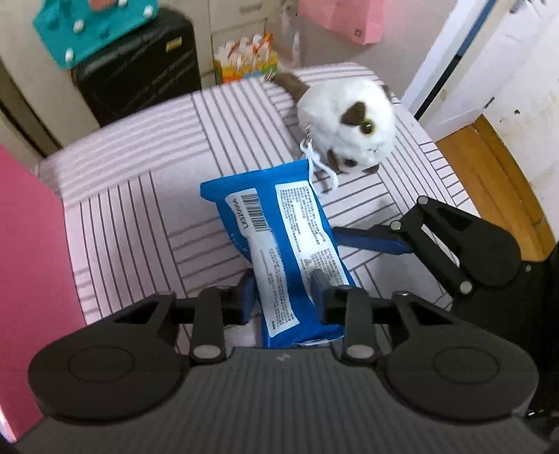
distance from camera to pixel 170,148? Answer in centimeters.
Answer:
The estimated depth of pixel 170,148 from the camera is 19.9 centimeters.
Please report the distance between the lens and pixel 463,306. Answer in centimeters.
Answer:
Pixel 463,306 is at a depth of 10.7 centimeters.
Estimate how far from the lens pixel 118,322 is. Answer in centimeters.
Answer:
In camera coordinates, pixel 118,322 has a depth of 6.7 centimeters.
